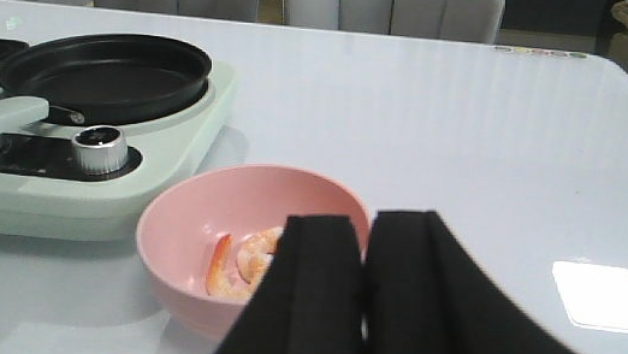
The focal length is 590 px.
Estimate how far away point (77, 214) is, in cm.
35.7
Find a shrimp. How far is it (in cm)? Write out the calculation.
Location: (258, 248)
Edge pixels: (242, 277), (269, 229)
Size in the image = sqrt((269 - 242)^2 + (277 - 229)^2) = 55 px
Real size ≈ 3.7 cm
Distance = focal length * real size / size in the image = 590 * 3.7 / 55 = 39.7 cm
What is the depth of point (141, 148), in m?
0.41
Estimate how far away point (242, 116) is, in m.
0.61
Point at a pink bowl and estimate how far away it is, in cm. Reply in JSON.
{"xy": [238, 200], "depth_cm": 39.0}
